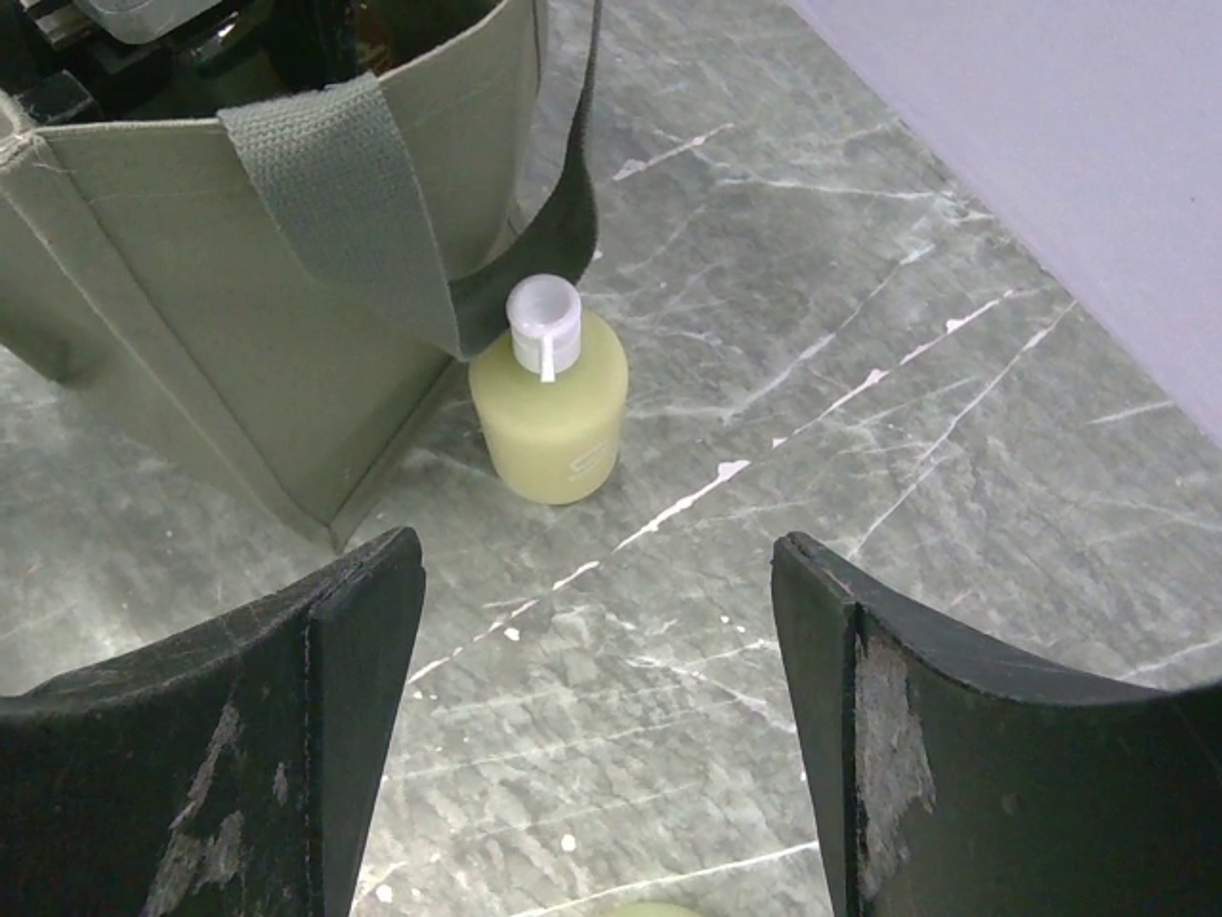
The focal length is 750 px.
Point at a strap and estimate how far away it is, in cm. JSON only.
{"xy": [325, 153], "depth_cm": 19.7}
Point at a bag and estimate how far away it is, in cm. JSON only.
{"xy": [260, 281], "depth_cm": 25.1}
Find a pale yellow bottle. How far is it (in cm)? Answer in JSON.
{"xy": [548, 444], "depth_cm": 35.4}
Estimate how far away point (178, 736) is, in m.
0.065
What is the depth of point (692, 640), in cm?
42.9
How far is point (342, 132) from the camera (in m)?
0.196
